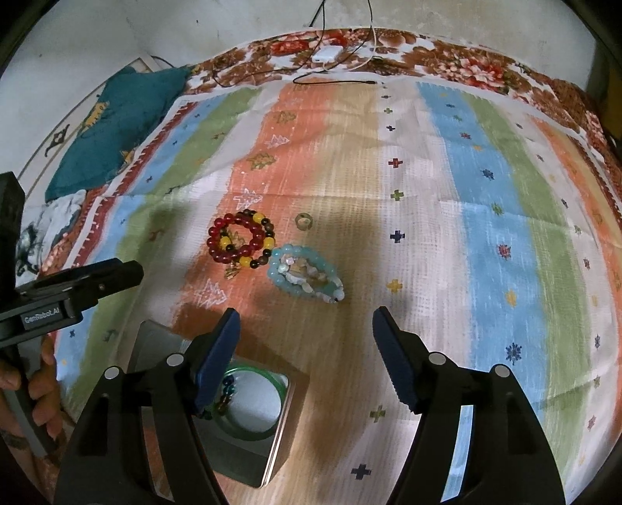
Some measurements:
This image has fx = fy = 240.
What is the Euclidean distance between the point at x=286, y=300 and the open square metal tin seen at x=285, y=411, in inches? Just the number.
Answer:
4.7
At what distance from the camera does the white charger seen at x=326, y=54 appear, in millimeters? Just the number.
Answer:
544
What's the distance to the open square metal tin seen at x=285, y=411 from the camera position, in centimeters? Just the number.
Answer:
12.3
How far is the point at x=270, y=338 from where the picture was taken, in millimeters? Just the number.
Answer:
213
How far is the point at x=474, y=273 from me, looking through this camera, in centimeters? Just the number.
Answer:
20.5
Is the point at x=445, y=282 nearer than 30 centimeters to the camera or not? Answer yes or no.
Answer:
yes
